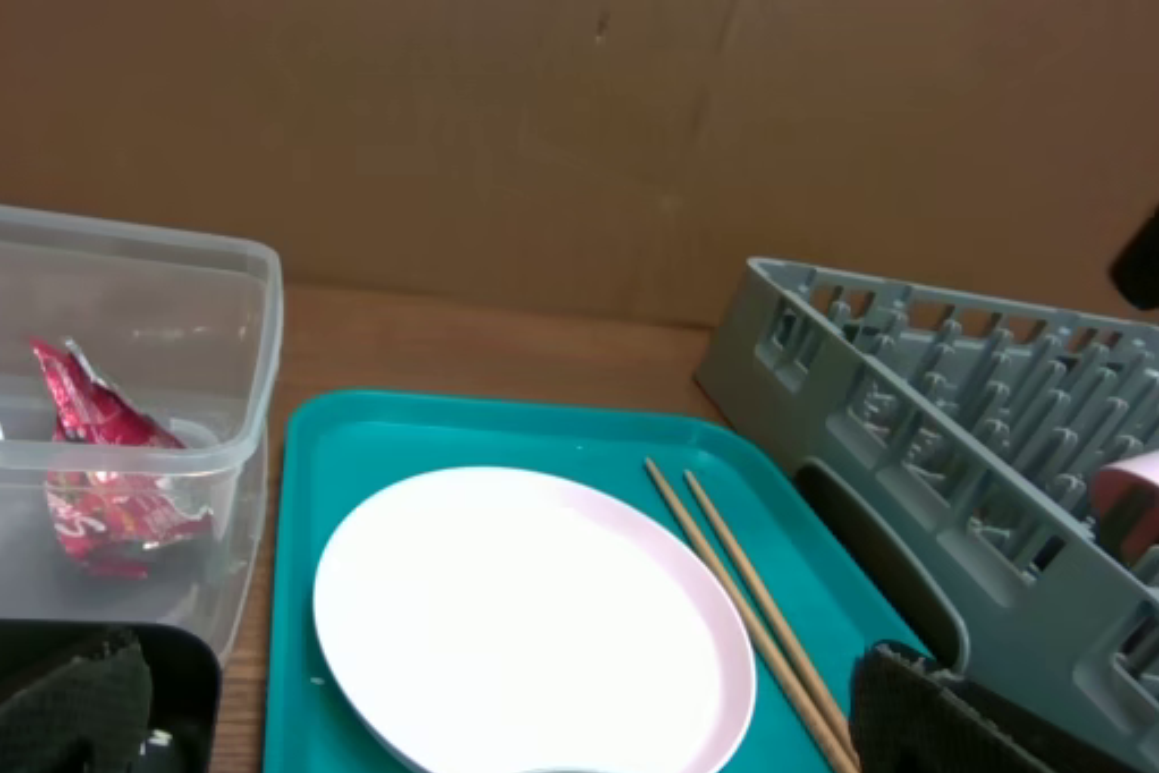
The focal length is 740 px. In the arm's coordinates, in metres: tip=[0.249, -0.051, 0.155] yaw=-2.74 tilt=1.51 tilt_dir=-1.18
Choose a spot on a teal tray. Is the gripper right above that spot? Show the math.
Teal tray: at (373, 438)
Spot straight below the gripper: below the image
Error right in the image ≈ -0.039 m
Error up in the image ≈ 0.292 m
Image right, in the arm's axes = (cos(yaw), sin(yaw)) = (cos(-2.74), sin(-2.74)) = (-0.920, -0.391)
Image up, in the arm's axes = (-sin(yaw), cos(yaw)) = (0.391, -0.920)
Move = error right × image right + error up × image up = -0.039 × (-0.920, -0.391) + 0.292 × (0.391, -0.920) = (0.150, -0.253) m
Goal = tip + move = (0.249, -0.051) + (0.150, -0.253) = (0.399, -0.304) m
Length of the move = √(0.150² + (-0.253)²) = 0.294 m
Lined up (within 0.02 m)? 0.294 ≥ 0.02, so no
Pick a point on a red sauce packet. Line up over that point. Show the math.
Red sauce packet: at (125, 513)
Spot straight below the gripper: below the image
Error right in the image ≈ -0.097 m
Error up in the image ≈ 0.111 m
Image right, in the arm's axes = (cos(yaw), sin(yaw)) = (cos(-2.74), sin(-2.74)) = (-0.920, -0.391)
Image up, in the arm's axes = (-sin(yaw), cos(yaw)) = (0.391, -0.920)
Move = error right × image right + error up × image up = -0.097 × (-0.920, -0.391) + 0.111 × (0.391, -0.920) = (0.133, -0.064) m
Goal = tip + move = (0.249, -0.051) + (0.133, -0.064) = (0.382, -0.115) m
Length of the move = √(0.133² + (-0.064)²) = 0.148 m
Lined up before moving (within 0.02 m)? 0.148 ≥ 0.02, so no
